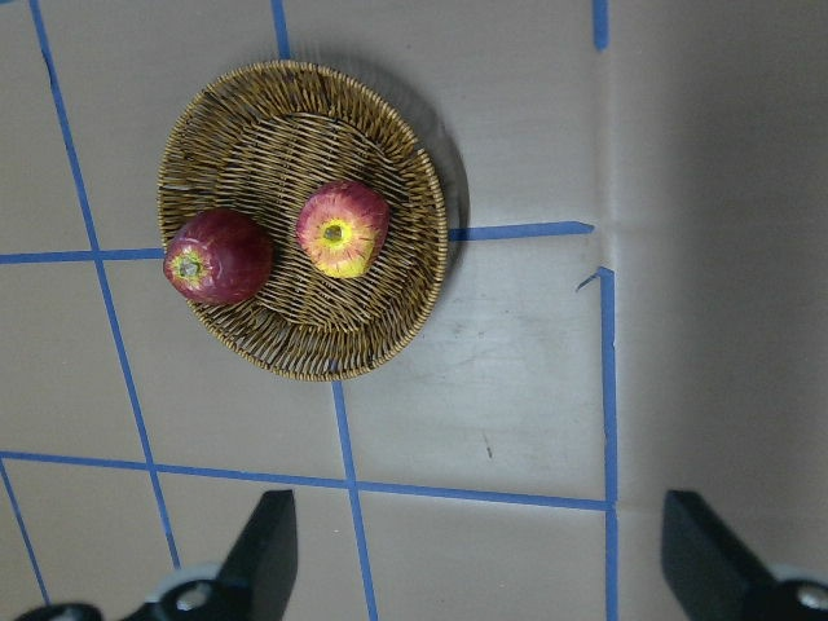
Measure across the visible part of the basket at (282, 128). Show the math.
Physical size ~ 23.2 cm
Edge pixels: (239, 68), (369, 370)
Size in pixels = sqrt((369 - 239)**2 + (370 - 68)**2) = 329 px
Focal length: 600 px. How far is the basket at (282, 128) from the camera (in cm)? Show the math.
Distance = focal length * physical size / size in pixels = 600 * 23.2 / 329 = 42.3 cm
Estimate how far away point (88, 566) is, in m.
0.662
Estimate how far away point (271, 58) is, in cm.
42.8
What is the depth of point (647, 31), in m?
0.360
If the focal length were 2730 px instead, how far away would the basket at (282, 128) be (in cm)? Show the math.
Distance = focal length * physical size / size in pixels = 2730 * 23.2 / 329 = 192.5 cm
